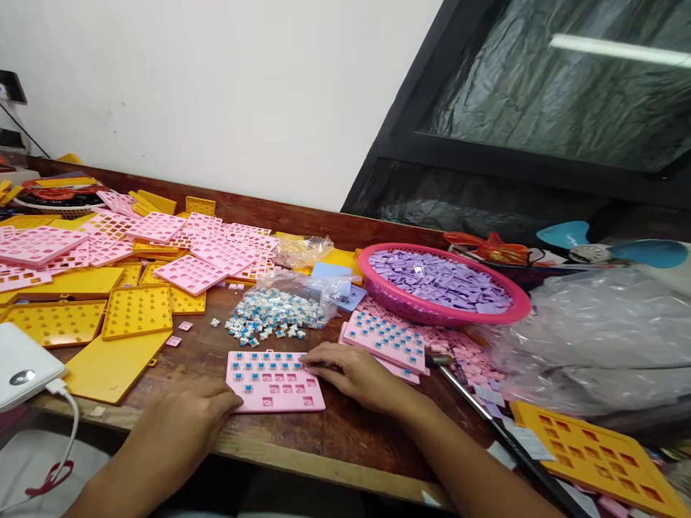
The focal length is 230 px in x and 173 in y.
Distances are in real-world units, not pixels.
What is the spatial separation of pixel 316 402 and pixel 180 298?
0.342 metres

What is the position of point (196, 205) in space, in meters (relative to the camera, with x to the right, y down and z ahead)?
(-0.494, -0.245, 0.668)

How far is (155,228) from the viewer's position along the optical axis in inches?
18.34

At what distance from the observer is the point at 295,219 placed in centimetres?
75.3

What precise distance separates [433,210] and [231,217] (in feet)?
2.365

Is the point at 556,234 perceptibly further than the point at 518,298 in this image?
Yes

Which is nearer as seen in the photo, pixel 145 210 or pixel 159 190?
pixel 145 210

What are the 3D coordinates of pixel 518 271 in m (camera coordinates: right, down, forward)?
(0.418, 0.043, 0.765)

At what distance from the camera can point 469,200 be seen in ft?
3.152

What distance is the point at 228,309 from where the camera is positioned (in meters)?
0.427

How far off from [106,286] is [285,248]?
44.0 centimetres

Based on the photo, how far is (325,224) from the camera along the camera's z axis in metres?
0.780

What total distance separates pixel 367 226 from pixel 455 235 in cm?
23.5

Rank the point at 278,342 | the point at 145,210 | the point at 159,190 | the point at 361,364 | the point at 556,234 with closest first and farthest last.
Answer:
1. the point at 361,364
2. the point at 278,342
3. the point at 145,210
4. the point at 159,190
5. the point at 556,234

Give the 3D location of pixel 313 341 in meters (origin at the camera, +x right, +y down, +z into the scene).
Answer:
(-0.061, 0.209, 0.440)

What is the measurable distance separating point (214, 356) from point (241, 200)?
2.003 feet

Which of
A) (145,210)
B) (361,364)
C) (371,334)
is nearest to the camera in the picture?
(361,364)

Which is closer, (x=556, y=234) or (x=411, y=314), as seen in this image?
(x=411, y=314)

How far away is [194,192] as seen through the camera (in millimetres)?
647

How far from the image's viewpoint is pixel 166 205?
65.3 cm

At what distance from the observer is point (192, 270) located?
1.476ft

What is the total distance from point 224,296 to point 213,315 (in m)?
0.077

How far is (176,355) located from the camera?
0.297 meters
